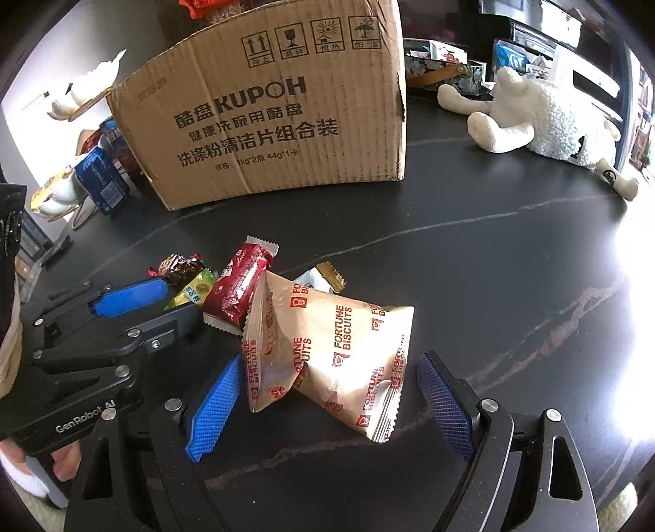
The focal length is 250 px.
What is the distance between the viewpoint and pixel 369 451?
3.93 inches

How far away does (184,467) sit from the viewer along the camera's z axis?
0.142ft

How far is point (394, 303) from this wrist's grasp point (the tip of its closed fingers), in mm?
43

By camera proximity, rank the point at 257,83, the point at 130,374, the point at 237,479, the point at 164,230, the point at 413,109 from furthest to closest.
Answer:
the point at 413,109 > the point at 164,230 > the point at 257,83 > the point at 237,479 > the point at 130,374

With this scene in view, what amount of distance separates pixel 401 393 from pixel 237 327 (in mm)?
97

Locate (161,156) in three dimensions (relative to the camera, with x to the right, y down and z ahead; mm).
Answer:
(-148, -109, 163)

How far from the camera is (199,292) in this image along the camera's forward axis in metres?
0.153

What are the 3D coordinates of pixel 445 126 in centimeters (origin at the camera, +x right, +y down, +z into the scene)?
(14.4, -19.6, 25.1)

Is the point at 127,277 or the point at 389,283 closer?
the point at 389,283

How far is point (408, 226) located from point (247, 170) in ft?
0.441

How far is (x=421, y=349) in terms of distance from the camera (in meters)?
0.123

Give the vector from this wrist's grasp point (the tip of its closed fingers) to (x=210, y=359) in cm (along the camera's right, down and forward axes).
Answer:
(-7.5, 1.1, 0.7)

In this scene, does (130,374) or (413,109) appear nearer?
(130,374)

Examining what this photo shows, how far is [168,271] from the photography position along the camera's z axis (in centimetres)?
15.9

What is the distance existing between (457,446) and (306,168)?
0.197 meters

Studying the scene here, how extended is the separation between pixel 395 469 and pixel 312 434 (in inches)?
1.75

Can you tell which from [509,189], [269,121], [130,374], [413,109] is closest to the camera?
[130,374]

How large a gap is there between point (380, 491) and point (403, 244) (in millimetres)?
146

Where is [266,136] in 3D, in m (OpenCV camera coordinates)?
(-0.047, -0.106, 0.157)

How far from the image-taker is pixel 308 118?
0.145 m

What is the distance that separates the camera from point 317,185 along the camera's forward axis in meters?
0.206

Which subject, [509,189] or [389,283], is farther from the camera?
[509,189]

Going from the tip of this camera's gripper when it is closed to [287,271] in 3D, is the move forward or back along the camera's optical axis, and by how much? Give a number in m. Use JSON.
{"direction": "forward", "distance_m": 0.034}

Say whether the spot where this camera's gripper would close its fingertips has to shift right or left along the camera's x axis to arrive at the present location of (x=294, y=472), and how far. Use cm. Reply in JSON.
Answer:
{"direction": "left", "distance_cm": 1.9}

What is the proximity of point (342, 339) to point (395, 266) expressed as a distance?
70mm

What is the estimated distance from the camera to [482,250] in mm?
149

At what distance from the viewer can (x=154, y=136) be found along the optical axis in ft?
0.474
